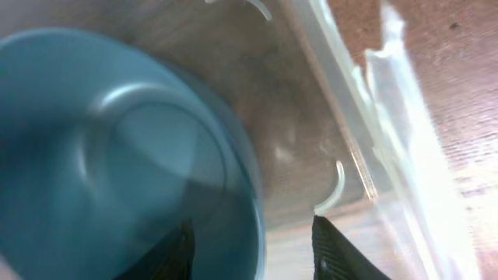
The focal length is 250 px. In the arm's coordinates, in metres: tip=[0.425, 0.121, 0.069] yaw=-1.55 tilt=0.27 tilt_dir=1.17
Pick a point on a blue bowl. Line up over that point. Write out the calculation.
Blue bowl: pixel (128, 158)
Going straight down, the gripper lands at: (275, 157)
Gap right in the image ≈ -0.111 m
Gap up in the image ≈ -0.012 m
Image right, in the arm's axes = (cos(yaw), sin(yaw)) = (cos(-1.55), sin(-1.55)) = (0.021, -1.000)
Image up, in the arm's axes = (-sin(yaw), cos(yaw)) = (1.000, 0.021)
Move = gap right × image right + gap up × image up = -0.111 × (0.021, -1.000) + (-0.012) × (1.000, 0.021) = (-0.014, 0.111) m
Goal = tip + move = (0.425, 0.121) + (-0.014, 0.111) = (0.411, 0.232) m
Length of the move = √((-0.014)² + 0.111²) = 0.112 m
Lined up before the move (within 0.02 m)? 0.112 ≥ 0.02, so no
